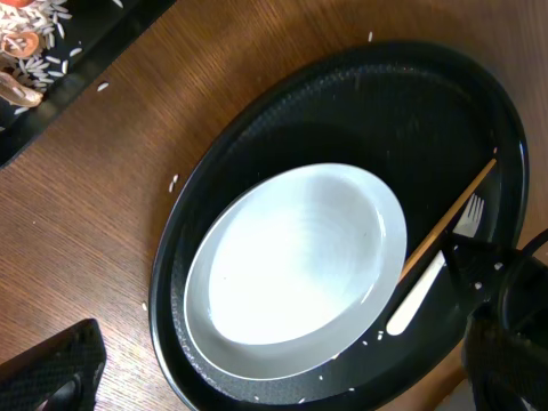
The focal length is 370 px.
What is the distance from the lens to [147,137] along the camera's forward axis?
22.0cm

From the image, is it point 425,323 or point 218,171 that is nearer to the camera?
point 218,171

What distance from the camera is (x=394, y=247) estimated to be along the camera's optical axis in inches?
12.08

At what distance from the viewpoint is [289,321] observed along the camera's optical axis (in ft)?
1.020

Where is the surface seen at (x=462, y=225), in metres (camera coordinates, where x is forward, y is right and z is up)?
(0.355, 0.185, -0.020)

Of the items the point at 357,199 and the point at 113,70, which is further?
the point at 357,199

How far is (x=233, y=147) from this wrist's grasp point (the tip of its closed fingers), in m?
0.154

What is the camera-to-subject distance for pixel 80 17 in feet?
0.601

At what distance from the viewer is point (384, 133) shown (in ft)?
0.916

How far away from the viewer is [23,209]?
20.9cm

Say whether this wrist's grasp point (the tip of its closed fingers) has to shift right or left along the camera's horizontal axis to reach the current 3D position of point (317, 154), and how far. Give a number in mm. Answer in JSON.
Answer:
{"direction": "right", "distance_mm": 29}

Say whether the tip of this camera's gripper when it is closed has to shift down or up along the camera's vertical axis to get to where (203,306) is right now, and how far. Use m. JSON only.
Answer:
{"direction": "down", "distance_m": 0.039}

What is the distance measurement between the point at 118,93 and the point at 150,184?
0.183 feet

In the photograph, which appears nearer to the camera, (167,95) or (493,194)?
(167,95)

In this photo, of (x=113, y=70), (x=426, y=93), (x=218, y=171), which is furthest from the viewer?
(x=426, y=93)

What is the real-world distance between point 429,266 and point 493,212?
87 millimetres

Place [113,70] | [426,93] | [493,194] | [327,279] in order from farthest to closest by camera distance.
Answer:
[493,194] → [327,279] → [426,93] → [113,70]

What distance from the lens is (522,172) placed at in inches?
13.41

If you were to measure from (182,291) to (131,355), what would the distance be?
0.071 meters

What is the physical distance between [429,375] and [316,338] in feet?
0.754

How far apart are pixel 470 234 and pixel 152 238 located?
303 millimetres

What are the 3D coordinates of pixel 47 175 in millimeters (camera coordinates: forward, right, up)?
(208, -125, 17)

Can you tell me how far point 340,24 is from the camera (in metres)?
0.239

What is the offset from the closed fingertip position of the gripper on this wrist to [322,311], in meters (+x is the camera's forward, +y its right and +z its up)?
(0.226, 0.040, -0.058)

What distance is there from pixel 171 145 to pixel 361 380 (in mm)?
314

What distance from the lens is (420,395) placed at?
465 mm

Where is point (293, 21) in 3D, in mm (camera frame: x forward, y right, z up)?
(227, 12, 113)
